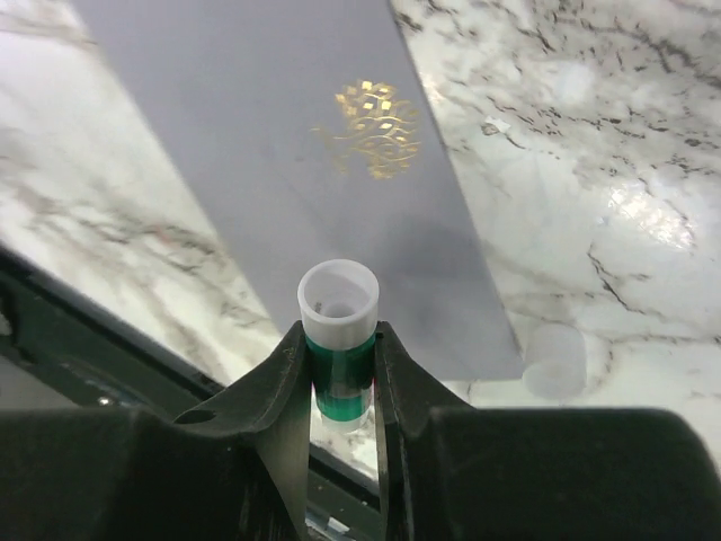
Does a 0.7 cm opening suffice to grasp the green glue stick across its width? Nope
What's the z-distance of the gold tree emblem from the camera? 14.0 cm
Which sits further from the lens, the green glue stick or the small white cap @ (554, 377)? The small white cap
